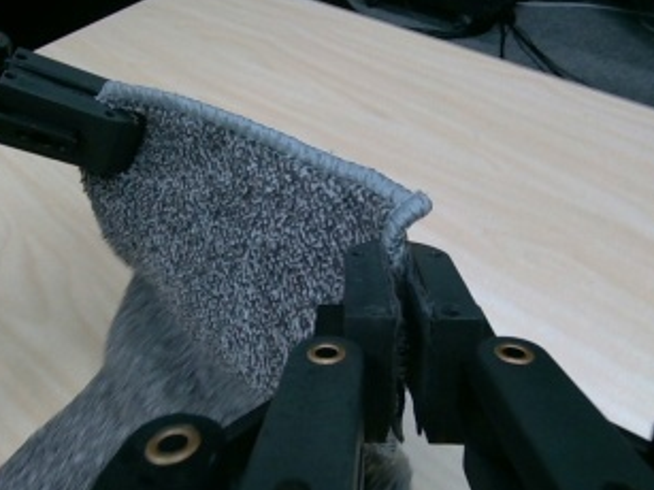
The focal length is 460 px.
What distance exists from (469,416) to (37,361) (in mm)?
244

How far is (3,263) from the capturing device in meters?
0.291

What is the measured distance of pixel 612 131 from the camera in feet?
1.007

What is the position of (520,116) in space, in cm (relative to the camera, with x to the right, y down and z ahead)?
(14.0, -9.3, 32.7)

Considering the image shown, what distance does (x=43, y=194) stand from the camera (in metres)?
0.327

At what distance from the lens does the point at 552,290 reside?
0.234 meters

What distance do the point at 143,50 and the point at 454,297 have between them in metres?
0.456

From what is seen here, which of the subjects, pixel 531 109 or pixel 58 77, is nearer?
pixel 58 77

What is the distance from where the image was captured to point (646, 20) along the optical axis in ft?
5.200

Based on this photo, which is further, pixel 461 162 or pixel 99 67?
pixel 99 67

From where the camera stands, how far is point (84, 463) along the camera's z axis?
0.191 m

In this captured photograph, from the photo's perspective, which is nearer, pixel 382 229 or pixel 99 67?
pixel 382 229

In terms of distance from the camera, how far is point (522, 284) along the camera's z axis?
0.784 feet

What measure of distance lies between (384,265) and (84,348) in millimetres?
216

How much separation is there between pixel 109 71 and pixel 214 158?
1.167 ft

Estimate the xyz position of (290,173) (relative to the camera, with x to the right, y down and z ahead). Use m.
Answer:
(-0.009, -0.017, 0.113)

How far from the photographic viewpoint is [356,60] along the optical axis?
0.394m

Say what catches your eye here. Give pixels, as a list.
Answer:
- hem (254, 126)
